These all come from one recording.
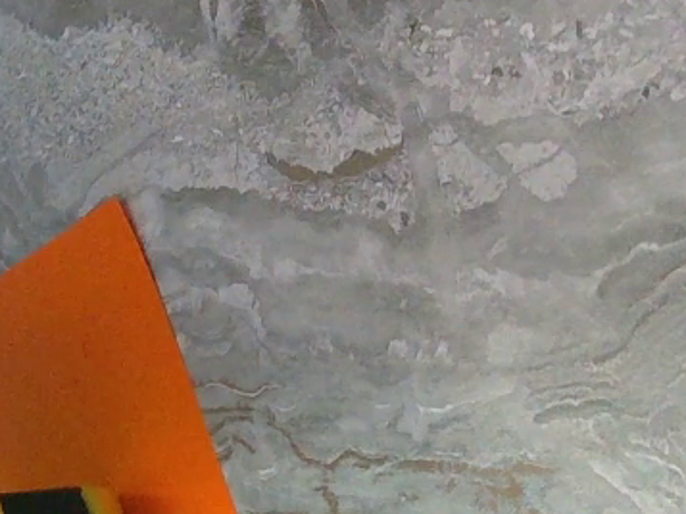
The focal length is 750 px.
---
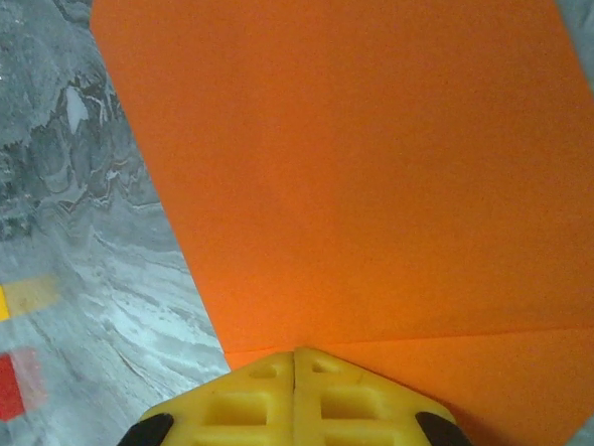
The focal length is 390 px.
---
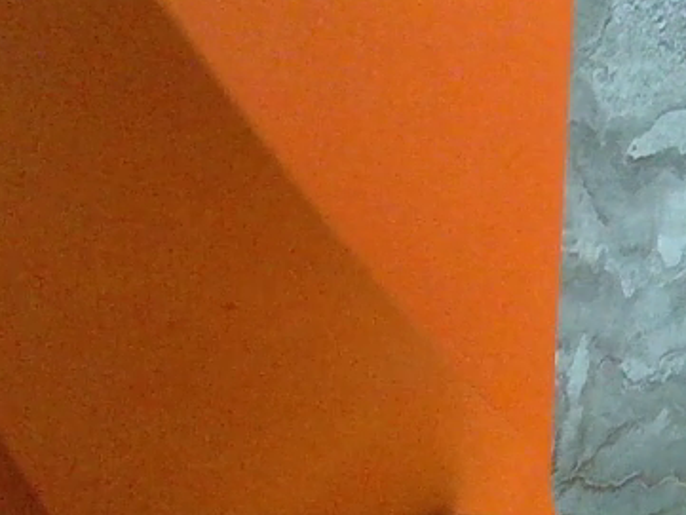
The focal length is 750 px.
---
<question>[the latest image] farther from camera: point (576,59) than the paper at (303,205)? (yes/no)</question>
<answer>yes</answer>
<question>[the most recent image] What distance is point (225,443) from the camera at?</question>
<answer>65mm</answer>
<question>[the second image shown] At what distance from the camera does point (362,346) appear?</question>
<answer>81mm</answer>
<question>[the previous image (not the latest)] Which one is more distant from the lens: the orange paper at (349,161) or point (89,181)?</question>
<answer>point (89,181)</answer>
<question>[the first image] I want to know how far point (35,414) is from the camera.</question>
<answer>269mm</answer>
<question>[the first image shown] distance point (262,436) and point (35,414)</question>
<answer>107mm</answer>
